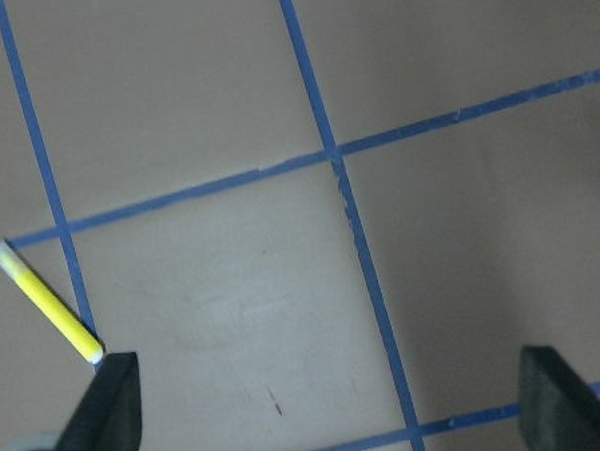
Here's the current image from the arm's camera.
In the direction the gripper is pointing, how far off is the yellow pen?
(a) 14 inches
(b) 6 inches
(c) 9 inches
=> (a) 14 inches
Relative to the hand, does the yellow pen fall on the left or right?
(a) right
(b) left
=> (b) left
